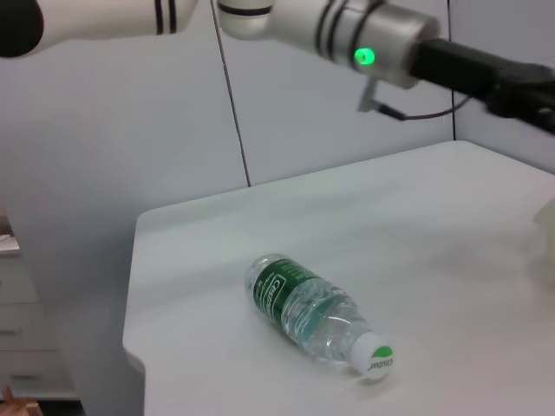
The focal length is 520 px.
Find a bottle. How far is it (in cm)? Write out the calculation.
Position in the image: (313, 311)
Edge pixels: (297, 344), (343, 291)
Span in the image = √((343 - 297)² + (344 - 291)²) = 70 px
True span ≈ 6.0 cm
Distance from the camera = focal length × true span / span in the image = 520 × 6.0 / 70 = 44.6 cm
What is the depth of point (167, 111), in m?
0.85
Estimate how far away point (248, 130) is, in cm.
89.3
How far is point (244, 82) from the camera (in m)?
0.86
